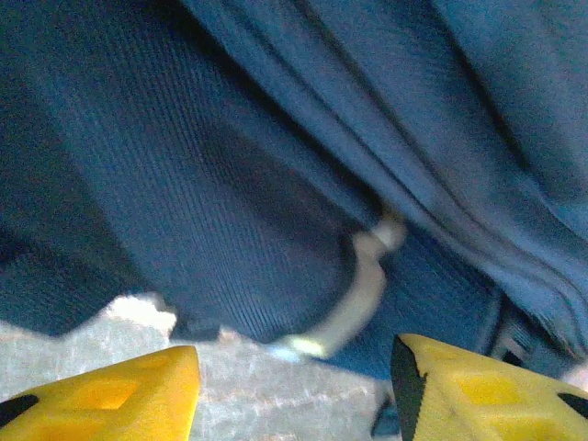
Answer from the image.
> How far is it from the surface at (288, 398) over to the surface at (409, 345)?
13.3 cm.
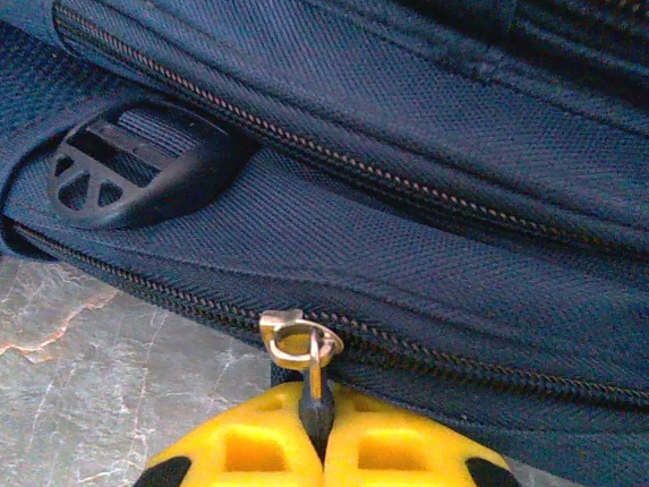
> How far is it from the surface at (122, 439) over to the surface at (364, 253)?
10.3 cm.
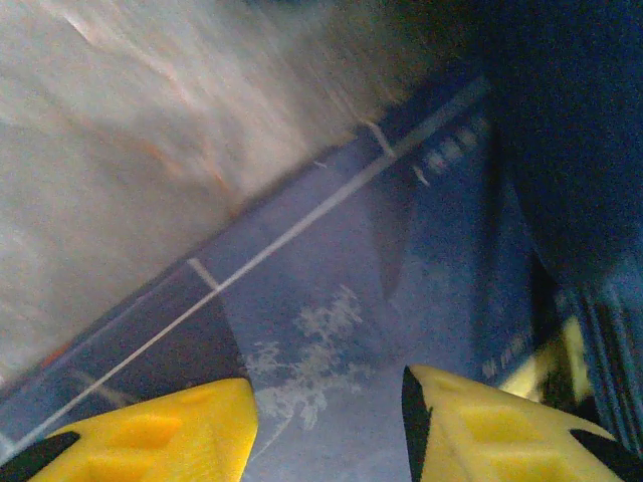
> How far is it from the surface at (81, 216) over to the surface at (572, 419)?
9.6 cm.
